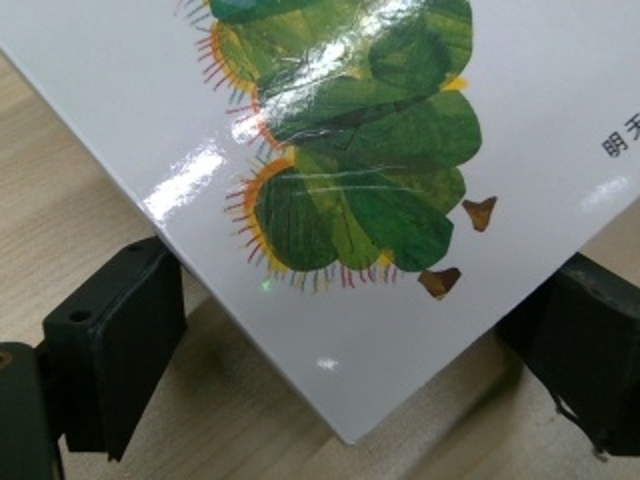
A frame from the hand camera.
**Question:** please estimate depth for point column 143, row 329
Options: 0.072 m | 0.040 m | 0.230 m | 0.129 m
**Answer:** 0.072 m

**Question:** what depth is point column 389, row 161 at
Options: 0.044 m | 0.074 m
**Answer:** 0.074 m

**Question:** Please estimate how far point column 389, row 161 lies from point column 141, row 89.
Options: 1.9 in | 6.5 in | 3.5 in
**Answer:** 1.9 in

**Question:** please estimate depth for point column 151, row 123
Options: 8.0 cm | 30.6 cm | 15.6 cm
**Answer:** 8.0 cm

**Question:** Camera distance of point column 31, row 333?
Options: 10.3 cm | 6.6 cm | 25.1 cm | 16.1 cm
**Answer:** 10.3 cm

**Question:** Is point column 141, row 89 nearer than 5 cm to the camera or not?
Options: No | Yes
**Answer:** No

